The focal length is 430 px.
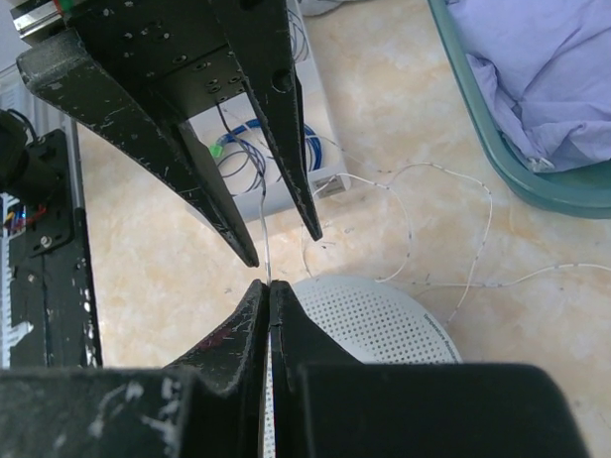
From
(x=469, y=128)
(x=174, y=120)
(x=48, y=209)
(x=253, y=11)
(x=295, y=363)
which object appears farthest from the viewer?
(x=48, y=209)

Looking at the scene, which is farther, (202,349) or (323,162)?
(323,162)

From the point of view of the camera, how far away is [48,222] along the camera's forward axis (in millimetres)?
559

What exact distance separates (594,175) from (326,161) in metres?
0.256

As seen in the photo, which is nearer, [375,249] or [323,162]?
[375,249]

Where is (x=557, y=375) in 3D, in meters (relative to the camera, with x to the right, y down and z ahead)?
(0.205, 0.119, 0.356)

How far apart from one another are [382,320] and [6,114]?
0.493m

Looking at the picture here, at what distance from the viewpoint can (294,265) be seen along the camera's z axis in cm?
45.3

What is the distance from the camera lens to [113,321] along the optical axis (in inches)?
19.13

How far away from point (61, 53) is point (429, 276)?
36.2 centimetres

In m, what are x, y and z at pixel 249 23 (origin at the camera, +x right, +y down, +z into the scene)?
(-0.016, -0.060, 0.124)

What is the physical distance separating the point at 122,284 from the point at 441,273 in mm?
360

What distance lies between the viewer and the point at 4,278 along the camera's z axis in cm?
54.8

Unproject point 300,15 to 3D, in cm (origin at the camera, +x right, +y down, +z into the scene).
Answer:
(-0.7, -26.9, 53.9)

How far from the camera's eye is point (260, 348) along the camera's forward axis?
9.1 centimetres

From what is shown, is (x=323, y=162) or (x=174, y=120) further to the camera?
(x=323, y=162)

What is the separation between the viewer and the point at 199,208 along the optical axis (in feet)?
0.572

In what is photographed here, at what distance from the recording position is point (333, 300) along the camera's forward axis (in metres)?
0.359

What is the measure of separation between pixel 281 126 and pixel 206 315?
342mm

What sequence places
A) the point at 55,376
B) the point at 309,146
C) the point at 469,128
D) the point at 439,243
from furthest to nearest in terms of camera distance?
the point at 309,146, the point at 469,128, the point at 439,243, the point at 55,376

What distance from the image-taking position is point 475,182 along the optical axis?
435 mm

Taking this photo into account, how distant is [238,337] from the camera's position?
0.093 meters
